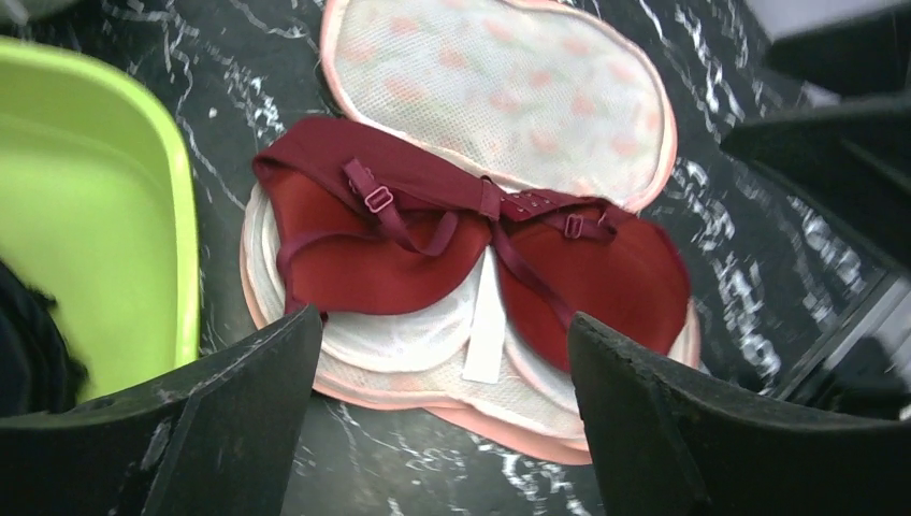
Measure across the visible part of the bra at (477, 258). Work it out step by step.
Physical size ~ 28.1 cm
Endpoints: (272, 204), (685, 313)
Size in the image = sqrt((685 - 272)**2 + (313 - 204)**2) = 427 px
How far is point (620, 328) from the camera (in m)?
0.322
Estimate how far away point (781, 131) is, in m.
0.164
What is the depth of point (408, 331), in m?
0.293
